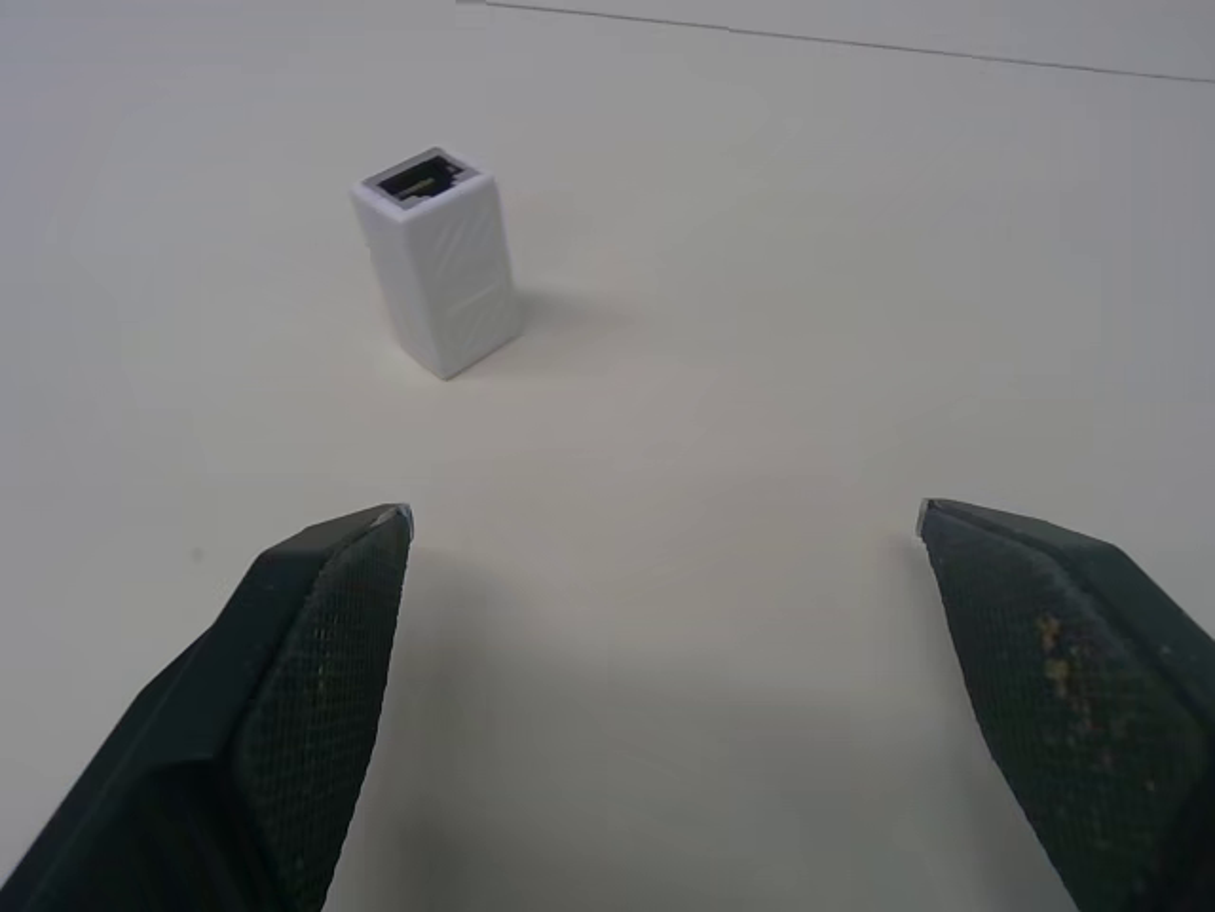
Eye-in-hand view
the white coupler span	3.7 centimetres
the white coupler measured width	2.4 centimetres
